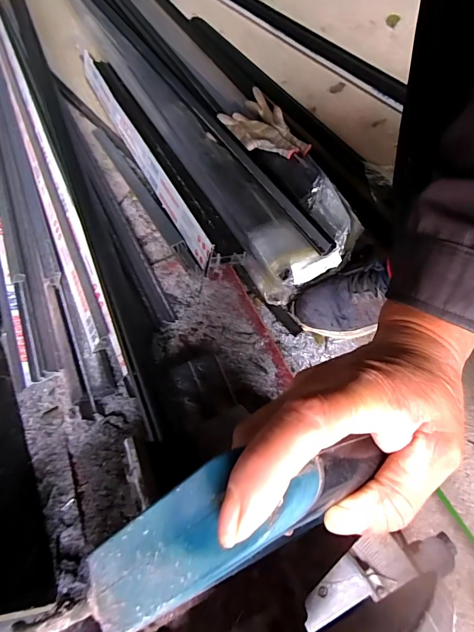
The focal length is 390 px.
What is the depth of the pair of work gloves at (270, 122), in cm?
84.2
